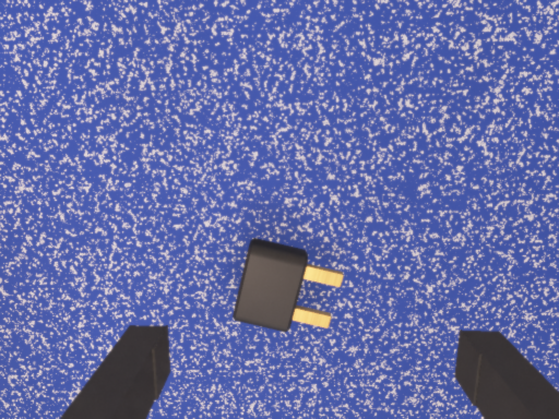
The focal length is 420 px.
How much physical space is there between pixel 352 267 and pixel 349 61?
9.6 centimetres

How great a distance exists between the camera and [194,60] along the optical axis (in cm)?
18.6

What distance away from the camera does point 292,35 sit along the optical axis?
0.598 ft

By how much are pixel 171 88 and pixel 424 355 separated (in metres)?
0.180

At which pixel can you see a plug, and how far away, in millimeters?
(278, 287), 193 millimeters

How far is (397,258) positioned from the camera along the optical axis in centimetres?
20.4

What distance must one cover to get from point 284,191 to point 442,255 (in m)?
0.083

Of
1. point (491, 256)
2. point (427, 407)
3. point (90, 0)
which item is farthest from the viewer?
point (427, 407)

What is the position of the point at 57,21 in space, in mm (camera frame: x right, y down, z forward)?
(-97, -82, 184)

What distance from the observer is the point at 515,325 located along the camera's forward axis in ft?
0.690

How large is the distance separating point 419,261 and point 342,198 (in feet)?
0.162

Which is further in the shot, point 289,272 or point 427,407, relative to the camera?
point 427,407

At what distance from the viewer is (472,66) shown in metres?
0.183

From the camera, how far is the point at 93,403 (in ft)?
0.361

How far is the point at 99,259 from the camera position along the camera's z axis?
0.209 m

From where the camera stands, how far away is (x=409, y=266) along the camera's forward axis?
0.205 m

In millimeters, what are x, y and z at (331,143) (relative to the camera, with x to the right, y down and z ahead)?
(24, -30, 192)

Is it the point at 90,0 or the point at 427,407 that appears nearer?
the point at 90,0
